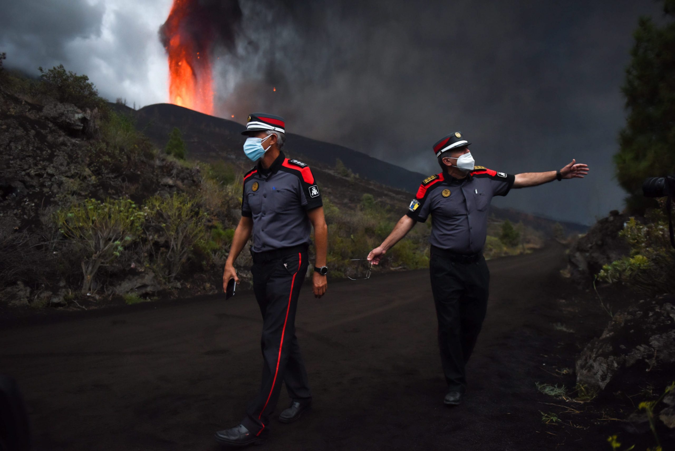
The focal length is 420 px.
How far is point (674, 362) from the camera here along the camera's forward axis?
327 centimetres

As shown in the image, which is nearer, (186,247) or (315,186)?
(315,186)

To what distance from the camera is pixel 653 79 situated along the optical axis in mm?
10000

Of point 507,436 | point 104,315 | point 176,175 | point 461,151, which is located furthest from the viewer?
point 176,175

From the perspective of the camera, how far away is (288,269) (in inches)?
125

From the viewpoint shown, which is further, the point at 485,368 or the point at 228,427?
the point at 485,368

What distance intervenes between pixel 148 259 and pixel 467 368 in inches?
299

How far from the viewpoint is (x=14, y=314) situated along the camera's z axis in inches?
258

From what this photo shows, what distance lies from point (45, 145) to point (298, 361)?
10.7 metres

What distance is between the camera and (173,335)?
590 cm

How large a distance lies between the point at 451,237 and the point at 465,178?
0.62 meters

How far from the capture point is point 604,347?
3.86 m

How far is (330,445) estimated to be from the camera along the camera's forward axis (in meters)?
2.93

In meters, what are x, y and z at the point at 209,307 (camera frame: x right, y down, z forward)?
(-2.46, 1.57, 8.04)

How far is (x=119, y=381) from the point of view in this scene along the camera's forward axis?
4.09m

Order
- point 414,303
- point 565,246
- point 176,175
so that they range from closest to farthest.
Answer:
point 414,303 → point 176,175 → point 565,246

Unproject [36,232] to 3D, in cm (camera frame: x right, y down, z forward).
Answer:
(-601, 13, 835)

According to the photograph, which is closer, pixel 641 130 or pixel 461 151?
pixel 461 151

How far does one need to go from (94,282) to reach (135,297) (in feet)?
2.70

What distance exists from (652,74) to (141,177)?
13728 mm

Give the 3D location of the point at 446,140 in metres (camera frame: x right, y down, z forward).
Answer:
(1.02, -0.80, 3.94)

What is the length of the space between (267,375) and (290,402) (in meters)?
0.84

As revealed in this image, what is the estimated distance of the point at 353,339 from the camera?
6.05m
